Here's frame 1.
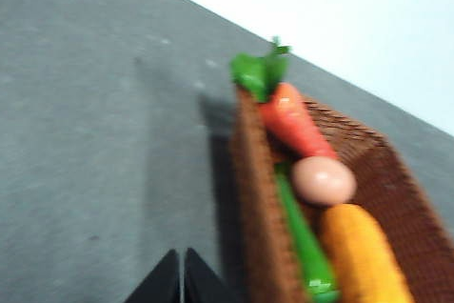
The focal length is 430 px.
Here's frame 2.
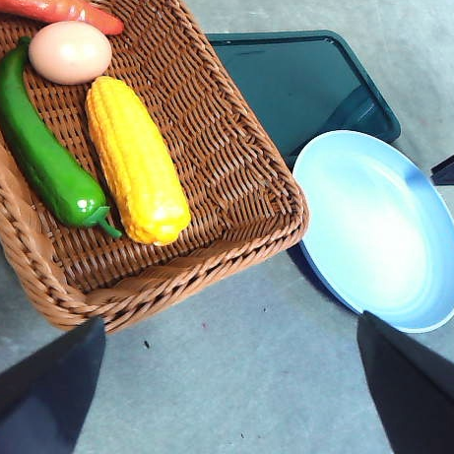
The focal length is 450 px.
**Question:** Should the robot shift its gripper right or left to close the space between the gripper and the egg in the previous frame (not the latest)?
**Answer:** right

